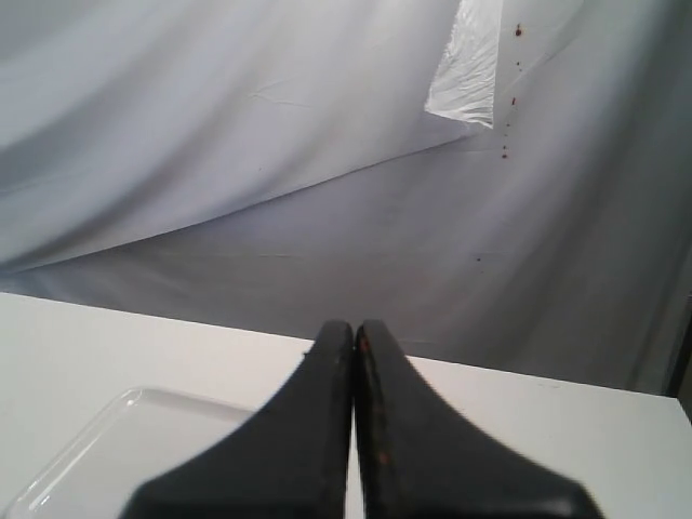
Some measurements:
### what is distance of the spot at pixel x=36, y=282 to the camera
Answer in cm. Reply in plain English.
131 cm.

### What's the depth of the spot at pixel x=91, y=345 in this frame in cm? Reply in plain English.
73 cm from the camera.

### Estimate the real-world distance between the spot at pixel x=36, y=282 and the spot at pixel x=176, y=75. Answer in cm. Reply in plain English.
Best guess: 61 cm.

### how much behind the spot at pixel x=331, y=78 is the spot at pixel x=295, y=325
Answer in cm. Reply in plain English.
Around 21 cm deeper.

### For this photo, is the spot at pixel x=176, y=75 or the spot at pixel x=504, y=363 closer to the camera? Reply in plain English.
The spot at pixel x=176, y=75.

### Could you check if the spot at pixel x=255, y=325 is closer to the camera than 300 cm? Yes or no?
Yes.

